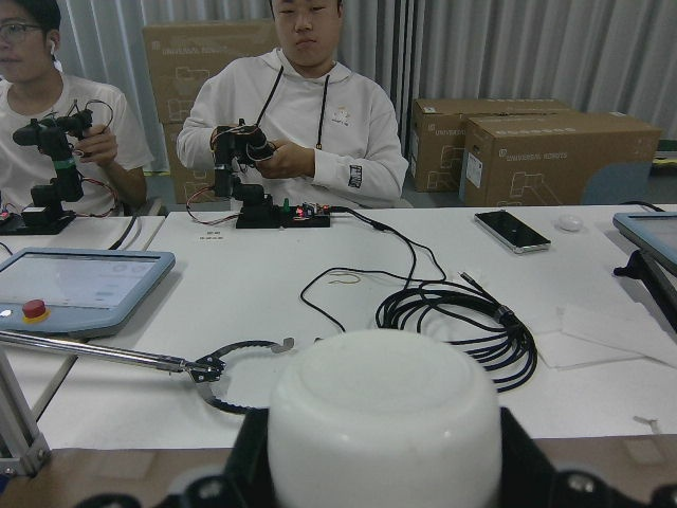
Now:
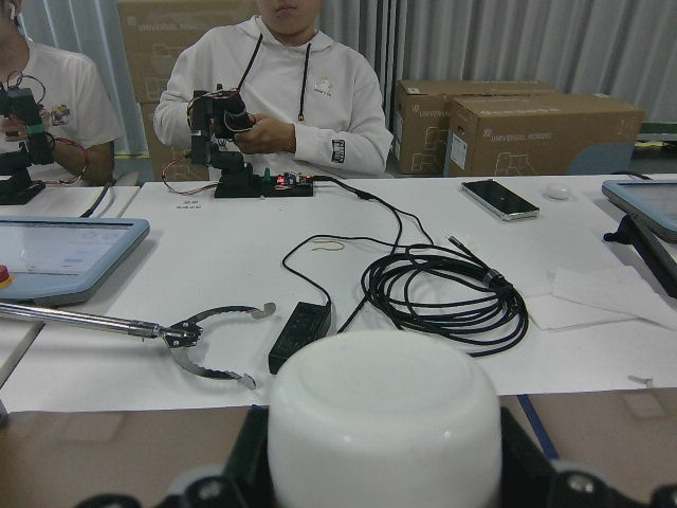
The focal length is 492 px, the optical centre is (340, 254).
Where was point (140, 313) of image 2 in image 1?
[167, 348]
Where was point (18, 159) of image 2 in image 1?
[50, 193]
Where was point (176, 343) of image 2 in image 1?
[200, 378]
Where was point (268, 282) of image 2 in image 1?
[286, 316]
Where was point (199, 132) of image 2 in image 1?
[222, 166]
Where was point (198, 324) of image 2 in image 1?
[221, 359]
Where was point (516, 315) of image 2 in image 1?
[526, 353]
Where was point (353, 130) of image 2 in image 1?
[370, 157]
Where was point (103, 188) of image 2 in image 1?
[130, 219]
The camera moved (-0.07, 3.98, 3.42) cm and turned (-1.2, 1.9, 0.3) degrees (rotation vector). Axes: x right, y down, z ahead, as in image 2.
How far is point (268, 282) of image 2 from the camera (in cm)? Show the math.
In image 1: (286, 316)
Lens distortion: small
With the camera's turn undone = (286, 316) rotated by (1.2, -1.9, -0.3) degrees = (270, 306)
Shift in y = 306 - 282 = 24 px
Pixels from centre = 306 - 254 = 52 px
Depth = (focal length * move down - pixels from centre * move ahead) / shift = (492 * 3.98 - 52 * 3.42) / 24 = (1958.16 - 177.84) / 24 = 1780.32 / 24 = 74.2 cm
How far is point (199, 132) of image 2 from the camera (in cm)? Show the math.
In image 1: (222, 166)
Lens distortion: small
With the camera's turn undone = (222, 166) rotated by (1.2, -1.9, -0.3) degrees = (204, 155)
Shift in y = 155 - 132 = 23 px
Pixels from centre = 155 - 254 = -99 px
Depth = (focal length * move down - pixels from centre * move ahead) / shift = (492 * 3.98 - (-99) * 3.42) / 23 = (1958.16 - (-338.58)) / 23 = 2296.74 / 23 = 99.9 cm
